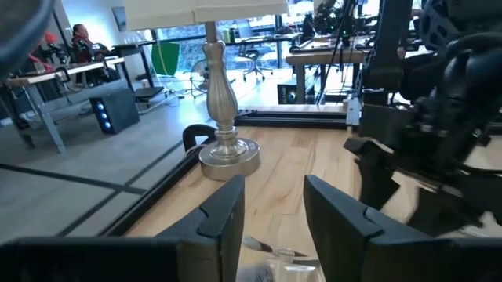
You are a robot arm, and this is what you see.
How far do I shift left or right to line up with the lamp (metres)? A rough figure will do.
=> 0.06 m left
